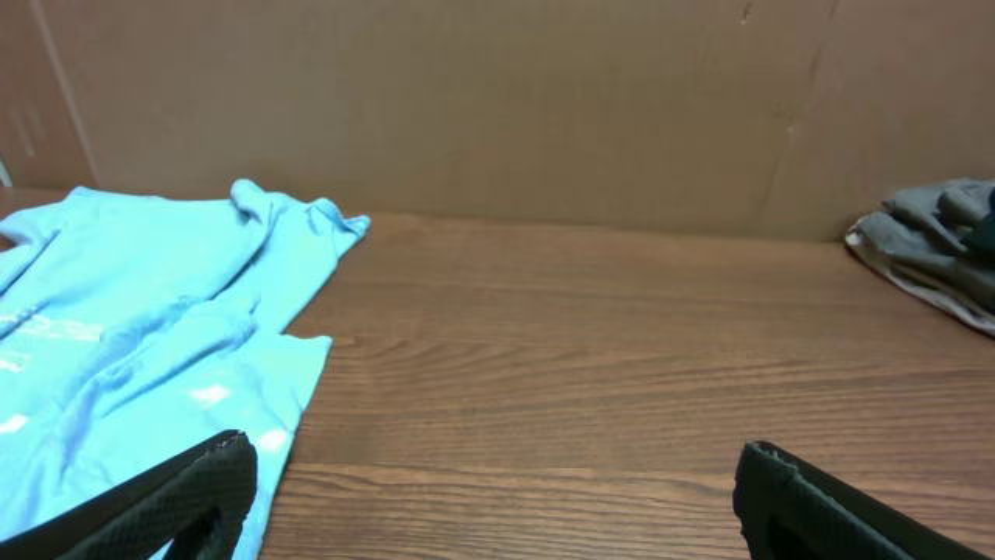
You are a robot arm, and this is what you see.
The straight-line distance between the gripper tips and the blue tee seen at (140, 343) is 13.1 inches.
